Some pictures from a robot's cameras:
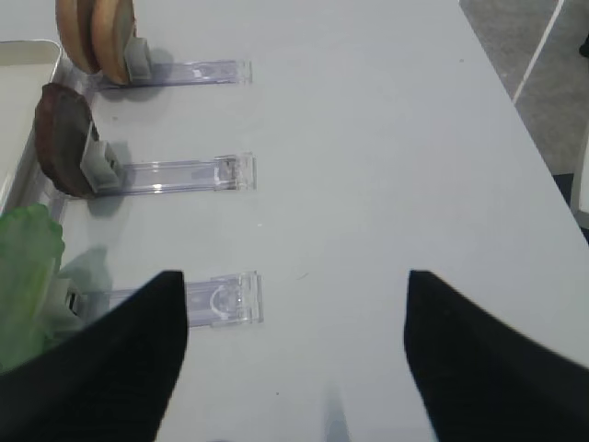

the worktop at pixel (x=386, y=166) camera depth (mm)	423
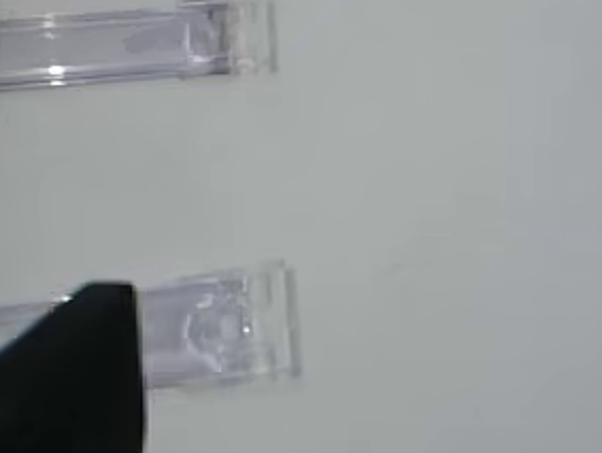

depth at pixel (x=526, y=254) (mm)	357
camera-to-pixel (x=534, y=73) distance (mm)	397
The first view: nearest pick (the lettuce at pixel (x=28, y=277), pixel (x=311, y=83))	lettuce at pixel (x=28, y=277)
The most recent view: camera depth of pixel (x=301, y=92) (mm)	399
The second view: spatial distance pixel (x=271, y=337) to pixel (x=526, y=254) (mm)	92
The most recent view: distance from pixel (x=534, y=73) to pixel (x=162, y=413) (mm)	188
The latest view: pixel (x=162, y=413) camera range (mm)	337
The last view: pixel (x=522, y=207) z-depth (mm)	367
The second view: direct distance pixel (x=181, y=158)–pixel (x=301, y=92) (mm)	52
